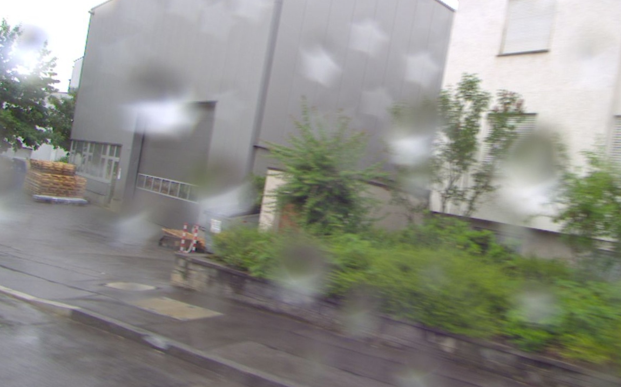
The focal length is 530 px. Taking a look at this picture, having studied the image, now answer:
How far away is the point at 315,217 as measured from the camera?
9.28 meters

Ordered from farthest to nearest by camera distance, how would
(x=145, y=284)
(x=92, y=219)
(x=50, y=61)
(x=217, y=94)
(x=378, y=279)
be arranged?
(x=50, y=61)
(x=92, y=219)
(x=217, y=94)
(x=145, y=284)
(x=378, y=279)

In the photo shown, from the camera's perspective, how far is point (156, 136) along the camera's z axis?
25.6 metres

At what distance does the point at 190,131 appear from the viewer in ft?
75.4

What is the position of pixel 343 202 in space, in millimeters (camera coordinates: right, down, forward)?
(605, 163, 9449)

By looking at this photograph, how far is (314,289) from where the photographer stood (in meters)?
7.05

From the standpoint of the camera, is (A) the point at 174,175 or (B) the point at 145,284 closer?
(B) the point at 145,284

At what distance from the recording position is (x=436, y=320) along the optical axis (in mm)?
5922

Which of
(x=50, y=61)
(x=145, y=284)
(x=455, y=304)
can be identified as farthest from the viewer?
(x=50, y=61)

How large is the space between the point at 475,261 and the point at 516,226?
188 inches

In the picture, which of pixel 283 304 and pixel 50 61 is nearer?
pixel 283 304

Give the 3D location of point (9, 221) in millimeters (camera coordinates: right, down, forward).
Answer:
(-9247, 881, 17921)

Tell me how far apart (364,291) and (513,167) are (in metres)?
6.66

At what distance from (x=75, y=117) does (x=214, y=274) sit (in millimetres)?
30677

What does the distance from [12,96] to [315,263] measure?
3760 cm

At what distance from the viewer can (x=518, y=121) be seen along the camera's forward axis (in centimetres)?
1061

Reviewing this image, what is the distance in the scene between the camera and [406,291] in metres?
6.20

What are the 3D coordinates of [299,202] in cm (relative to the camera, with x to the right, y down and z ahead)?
(-16, 16, 972)

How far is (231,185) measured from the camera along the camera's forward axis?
1843cm

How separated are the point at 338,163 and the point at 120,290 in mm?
3928

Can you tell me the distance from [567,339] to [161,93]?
72.8 ft

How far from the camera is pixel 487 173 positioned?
1017 centimetres

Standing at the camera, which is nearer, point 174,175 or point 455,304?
point 455,304
